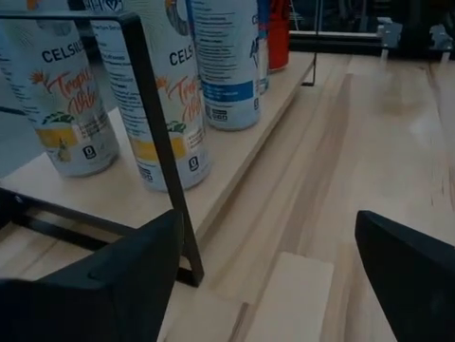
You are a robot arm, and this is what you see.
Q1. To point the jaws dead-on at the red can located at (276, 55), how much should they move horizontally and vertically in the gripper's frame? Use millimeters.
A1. right by 26 millimeters and up by 65 millimeters

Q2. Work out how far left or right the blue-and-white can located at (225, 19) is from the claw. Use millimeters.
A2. left by 30 millimeters

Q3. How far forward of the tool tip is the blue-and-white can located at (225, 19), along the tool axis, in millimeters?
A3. 176 millimeters

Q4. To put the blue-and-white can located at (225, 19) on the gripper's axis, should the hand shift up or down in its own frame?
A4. up

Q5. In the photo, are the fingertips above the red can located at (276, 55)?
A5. no

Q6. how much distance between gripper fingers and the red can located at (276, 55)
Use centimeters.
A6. 36.7 centimeters

